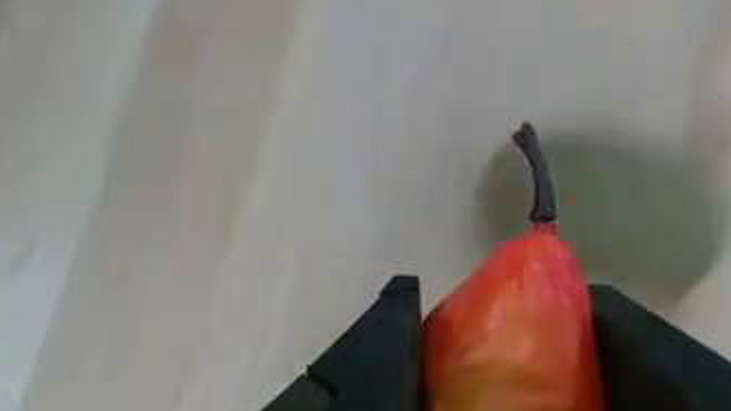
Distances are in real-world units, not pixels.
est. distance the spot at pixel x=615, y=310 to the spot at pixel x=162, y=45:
0.196m
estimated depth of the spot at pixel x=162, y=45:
0.247m
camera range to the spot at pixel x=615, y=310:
0.092m
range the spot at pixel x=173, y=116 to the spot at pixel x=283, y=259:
0.060m
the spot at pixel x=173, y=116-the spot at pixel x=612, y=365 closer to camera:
the spot at pixel x=612, y=365
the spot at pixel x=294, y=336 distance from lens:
0.232m
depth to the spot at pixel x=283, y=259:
0.235m
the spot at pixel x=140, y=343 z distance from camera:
0.234m
